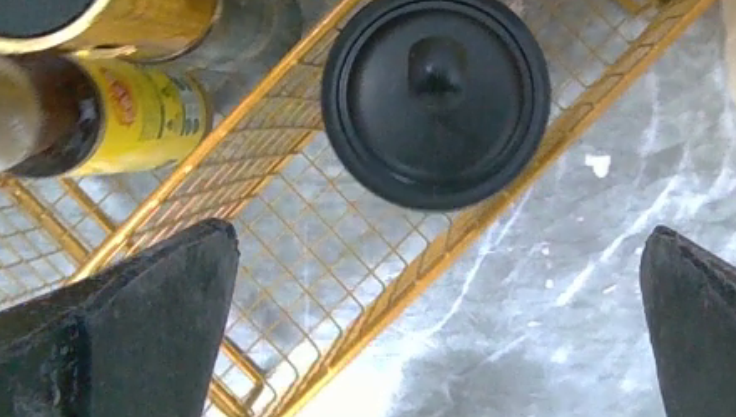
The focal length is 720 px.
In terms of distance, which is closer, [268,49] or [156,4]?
[156,4]

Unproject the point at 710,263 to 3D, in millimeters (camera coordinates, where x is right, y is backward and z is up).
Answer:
(54, -108, -9)

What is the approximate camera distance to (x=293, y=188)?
353mm

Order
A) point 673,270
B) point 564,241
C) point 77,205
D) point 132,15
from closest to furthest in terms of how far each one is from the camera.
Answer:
point 673,270 < point 132,15 < point 564,241 < point 77,205

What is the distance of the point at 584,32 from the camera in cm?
32.5

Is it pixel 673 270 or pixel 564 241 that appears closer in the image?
pixel 673 270

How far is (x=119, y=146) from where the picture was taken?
0.232 m

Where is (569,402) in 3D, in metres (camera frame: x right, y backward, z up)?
(0.099, -0.350, -0.094)

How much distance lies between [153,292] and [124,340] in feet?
0.036

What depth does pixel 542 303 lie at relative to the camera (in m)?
0.345

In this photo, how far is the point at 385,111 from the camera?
191mm

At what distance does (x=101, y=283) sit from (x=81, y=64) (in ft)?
0.399

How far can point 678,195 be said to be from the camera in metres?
0.330

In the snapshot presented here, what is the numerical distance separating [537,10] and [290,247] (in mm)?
163

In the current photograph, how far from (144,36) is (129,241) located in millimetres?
68

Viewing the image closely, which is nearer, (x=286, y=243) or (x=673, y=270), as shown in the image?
(x=673, y=270)

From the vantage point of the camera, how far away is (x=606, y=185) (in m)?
0.334

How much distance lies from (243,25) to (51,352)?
153mm

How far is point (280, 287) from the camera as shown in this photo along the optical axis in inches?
14.17

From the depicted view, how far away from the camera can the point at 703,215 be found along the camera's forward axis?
330 millimetres

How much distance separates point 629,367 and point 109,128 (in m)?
0.257

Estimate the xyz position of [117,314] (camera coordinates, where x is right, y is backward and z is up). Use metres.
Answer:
(-0.034, -0.107, -0.014)

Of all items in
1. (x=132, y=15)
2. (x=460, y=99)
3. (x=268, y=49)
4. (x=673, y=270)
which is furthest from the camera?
(x=268, y=49)
